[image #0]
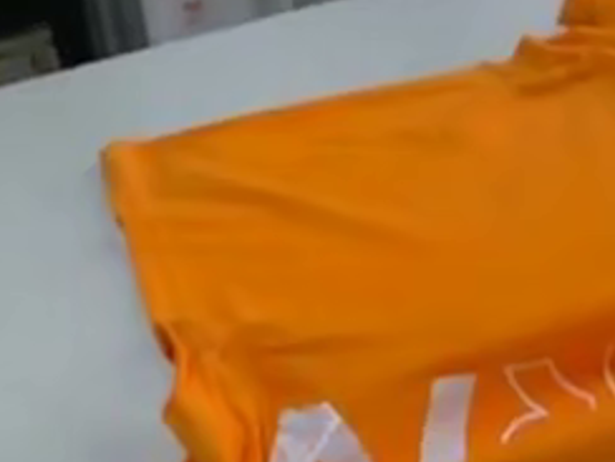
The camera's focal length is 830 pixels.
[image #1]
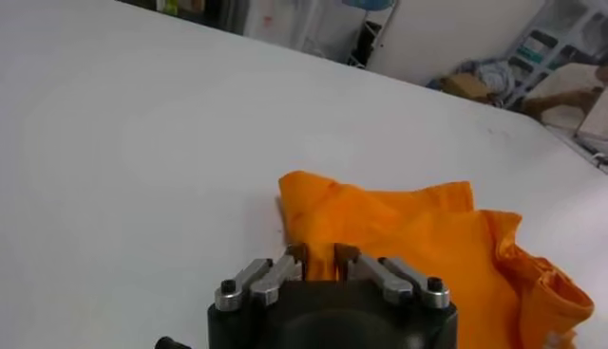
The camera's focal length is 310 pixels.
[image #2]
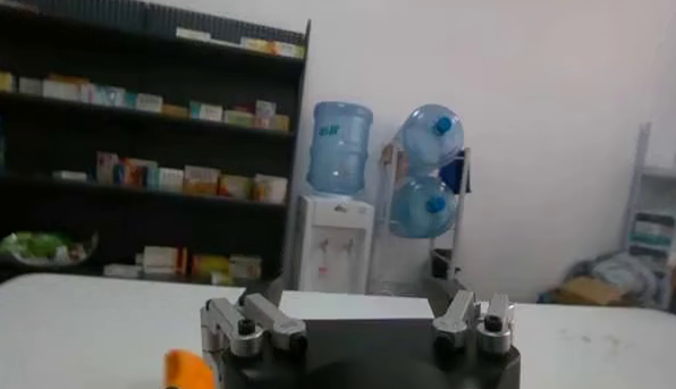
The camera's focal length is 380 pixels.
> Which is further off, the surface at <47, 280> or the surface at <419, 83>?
the surface at <419, 83>
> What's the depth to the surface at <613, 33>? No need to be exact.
2143 millimetres
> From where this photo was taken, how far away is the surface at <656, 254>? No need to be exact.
2174 millimetres
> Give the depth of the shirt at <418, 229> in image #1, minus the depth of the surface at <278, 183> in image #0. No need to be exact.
-123 millimetres
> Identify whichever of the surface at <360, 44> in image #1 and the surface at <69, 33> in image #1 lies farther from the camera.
the surface at <360, 44> in image #1
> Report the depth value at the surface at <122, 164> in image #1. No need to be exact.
247 millimetres
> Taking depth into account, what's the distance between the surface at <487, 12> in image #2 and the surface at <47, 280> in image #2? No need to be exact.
2186 millimetres
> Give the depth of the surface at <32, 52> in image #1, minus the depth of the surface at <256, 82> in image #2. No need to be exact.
-1464 millimetres
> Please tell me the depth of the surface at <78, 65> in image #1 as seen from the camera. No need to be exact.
316 millimetres
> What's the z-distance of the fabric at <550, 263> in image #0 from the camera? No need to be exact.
342 millimetres
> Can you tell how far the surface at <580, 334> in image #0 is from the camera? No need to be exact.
306 millimetres
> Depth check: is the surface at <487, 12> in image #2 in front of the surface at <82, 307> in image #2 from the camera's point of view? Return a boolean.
false
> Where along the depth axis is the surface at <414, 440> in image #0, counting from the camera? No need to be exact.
276 millimetres
